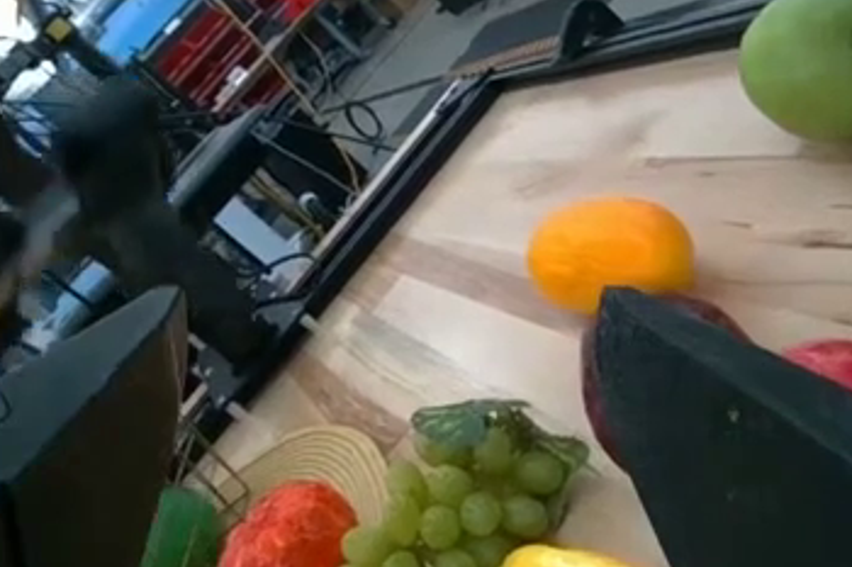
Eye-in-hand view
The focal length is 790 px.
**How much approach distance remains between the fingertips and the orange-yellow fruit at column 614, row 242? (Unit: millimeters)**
approximately 246 millimeters

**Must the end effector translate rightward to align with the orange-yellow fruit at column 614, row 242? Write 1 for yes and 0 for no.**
1

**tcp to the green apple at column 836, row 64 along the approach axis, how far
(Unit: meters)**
approximately 0.238 meters

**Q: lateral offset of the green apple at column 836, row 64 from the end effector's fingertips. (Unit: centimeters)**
right 20.9 centimeters

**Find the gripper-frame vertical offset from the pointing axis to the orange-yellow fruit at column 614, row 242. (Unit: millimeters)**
down 99 millimeters

